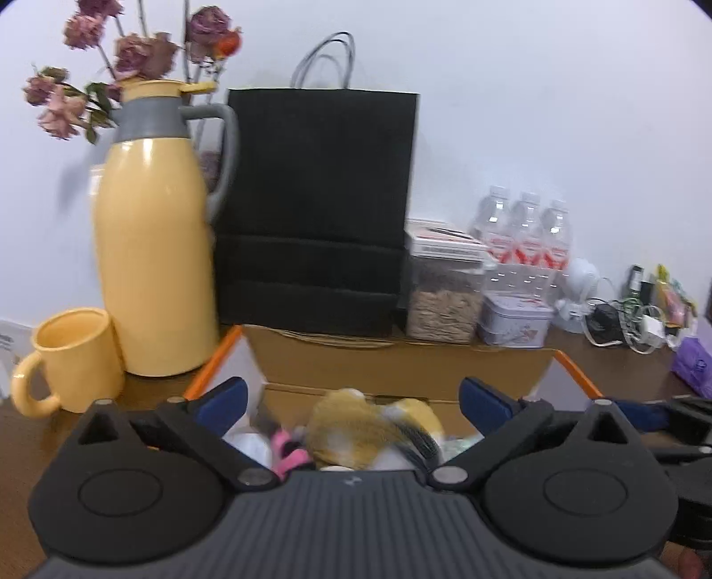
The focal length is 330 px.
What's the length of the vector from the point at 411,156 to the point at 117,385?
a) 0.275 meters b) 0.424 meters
b
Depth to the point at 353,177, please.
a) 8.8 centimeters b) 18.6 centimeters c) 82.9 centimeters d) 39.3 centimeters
d
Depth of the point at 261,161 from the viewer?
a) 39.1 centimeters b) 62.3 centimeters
a
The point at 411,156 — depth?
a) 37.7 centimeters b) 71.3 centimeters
a
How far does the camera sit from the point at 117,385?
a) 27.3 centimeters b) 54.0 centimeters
a
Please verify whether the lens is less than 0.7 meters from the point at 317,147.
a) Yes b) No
a
